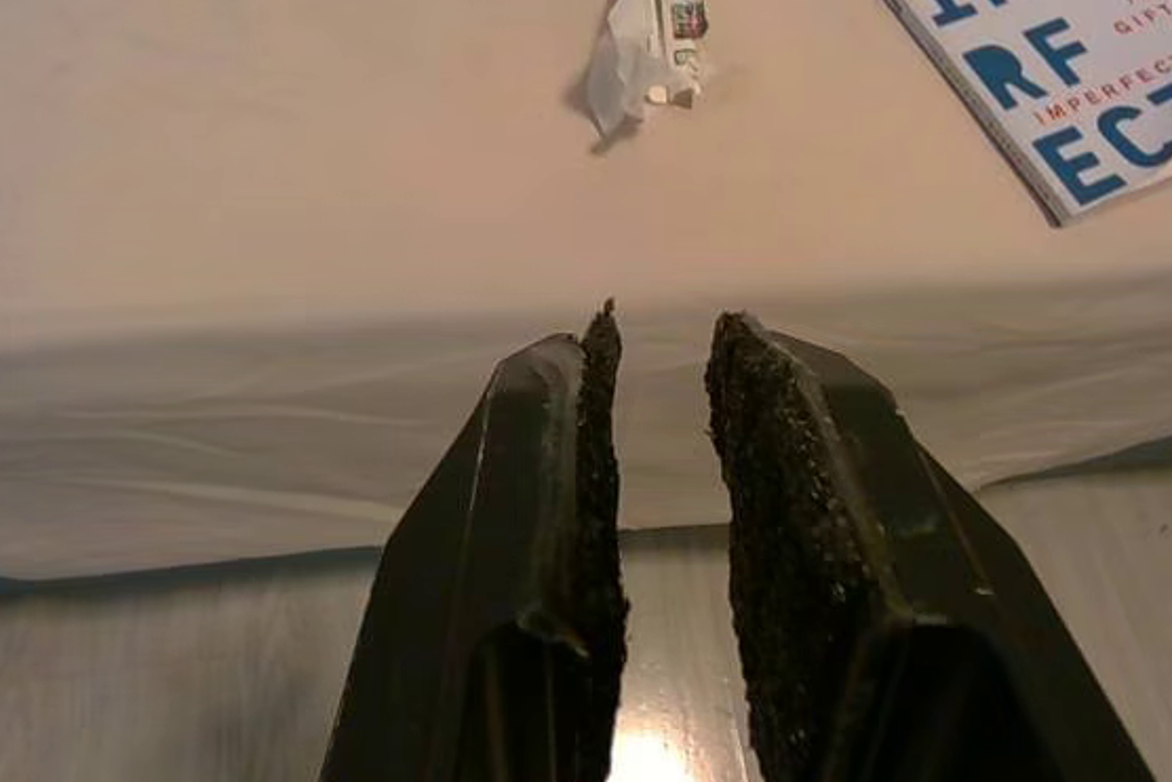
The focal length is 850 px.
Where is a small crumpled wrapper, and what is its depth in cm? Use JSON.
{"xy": [643, 7], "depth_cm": 41.6}
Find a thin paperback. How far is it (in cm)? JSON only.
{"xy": [1048, 20], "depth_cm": 44.5}
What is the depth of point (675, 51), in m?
0.407
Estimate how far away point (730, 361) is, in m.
0.098
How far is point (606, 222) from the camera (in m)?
0.381
